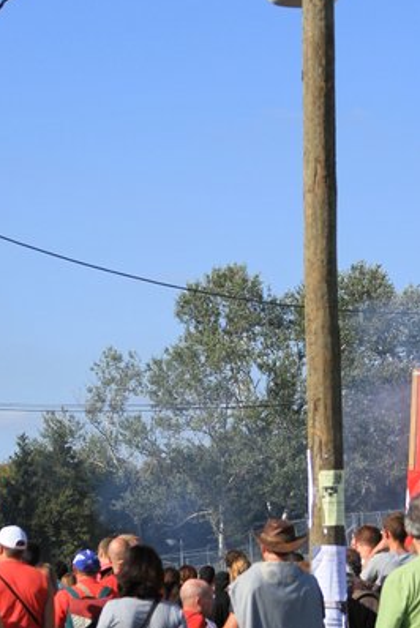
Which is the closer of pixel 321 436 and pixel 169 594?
pixel 321 436

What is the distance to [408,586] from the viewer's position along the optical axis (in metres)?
8.70

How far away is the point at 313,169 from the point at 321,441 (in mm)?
1672

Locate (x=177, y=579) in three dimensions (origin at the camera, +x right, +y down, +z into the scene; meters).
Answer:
(-0.28, 2.29, 15.80)

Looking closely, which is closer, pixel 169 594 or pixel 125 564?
pixel 125 564

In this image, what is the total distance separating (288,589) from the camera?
10.4 meters

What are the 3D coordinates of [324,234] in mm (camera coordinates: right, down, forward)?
(699, -486, 11306)

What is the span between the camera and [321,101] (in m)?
11.4

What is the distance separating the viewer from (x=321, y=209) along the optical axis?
445 inches

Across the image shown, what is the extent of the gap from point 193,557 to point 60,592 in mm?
37954

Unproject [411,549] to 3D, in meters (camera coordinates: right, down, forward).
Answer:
(1.54, 1.80, 14.05)

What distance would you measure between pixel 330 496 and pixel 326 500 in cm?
5

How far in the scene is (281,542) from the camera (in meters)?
10.4

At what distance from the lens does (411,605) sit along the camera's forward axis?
8.70 metres

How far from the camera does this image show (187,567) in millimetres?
17186

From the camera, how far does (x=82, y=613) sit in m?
14.1

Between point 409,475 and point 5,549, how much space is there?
14.0 m

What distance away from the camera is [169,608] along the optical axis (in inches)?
405

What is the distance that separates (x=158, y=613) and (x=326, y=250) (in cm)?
252

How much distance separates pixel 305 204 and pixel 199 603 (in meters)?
3.91
